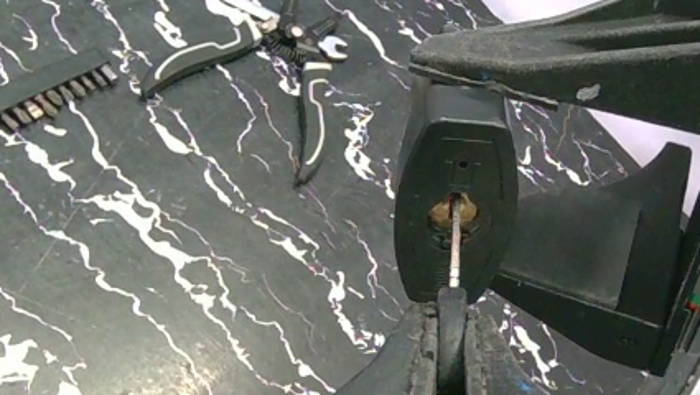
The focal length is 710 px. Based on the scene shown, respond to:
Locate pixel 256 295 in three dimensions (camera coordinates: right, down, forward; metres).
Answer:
(-0.054, 0.059, 0.433)

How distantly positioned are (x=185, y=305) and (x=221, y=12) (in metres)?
0.231

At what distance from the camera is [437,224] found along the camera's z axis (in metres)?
0.178

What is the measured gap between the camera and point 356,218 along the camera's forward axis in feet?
1.602

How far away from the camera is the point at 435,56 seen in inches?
6.79

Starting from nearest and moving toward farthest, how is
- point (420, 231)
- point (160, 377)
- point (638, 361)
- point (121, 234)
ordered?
point (420, 231) → point (638, 361) → point (160, 377) → point (121, 234)

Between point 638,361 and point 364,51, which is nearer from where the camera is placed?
point 638,361

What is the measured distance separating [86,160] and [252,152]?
99 mm

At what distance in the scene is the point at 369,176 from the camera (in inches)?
20.13

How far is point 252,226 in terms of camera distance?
1.497 feet

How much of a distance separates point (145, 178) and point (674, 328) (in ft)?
1.109

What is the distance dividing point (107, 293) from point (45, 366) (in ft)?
0.159

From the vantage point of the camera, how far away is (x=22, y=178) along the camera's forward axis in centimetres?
42.1

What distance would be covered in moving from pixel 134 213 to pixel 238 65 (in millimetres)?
142

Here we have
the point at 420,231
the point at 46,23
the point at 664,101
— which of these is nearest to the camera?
the point at 664,101

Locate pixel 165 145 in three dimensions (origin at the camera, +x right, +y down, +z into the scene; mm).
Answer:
(-111, -31, 465)

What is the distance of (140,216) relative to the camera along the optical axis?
434mm

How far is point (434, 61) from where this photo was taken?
172 millimetres

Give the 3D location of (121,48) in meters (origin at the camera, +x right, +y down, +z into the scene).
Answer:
(-0.144, -0.095, 0.491)

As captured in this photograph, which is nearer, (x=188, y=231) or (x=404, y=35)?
(x=188, y=231)

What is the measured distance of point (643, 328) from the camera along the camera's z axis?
191 mm

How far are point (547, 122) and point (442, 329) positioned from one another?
0.522 metres

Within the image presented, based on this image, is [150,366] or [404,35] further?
[404,35]
